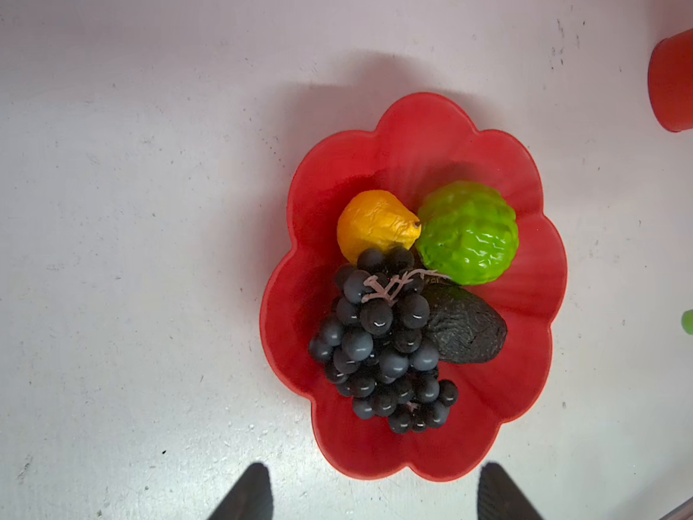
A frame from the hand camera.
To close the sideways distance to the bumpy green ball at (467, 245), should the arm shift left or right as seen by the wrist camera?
Right.
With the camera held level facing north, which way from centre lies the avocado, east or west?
East.
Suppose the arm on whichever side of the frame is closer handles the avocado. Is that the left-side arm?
No.
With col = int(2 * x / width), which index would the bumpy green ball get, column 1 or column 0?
Column 1.
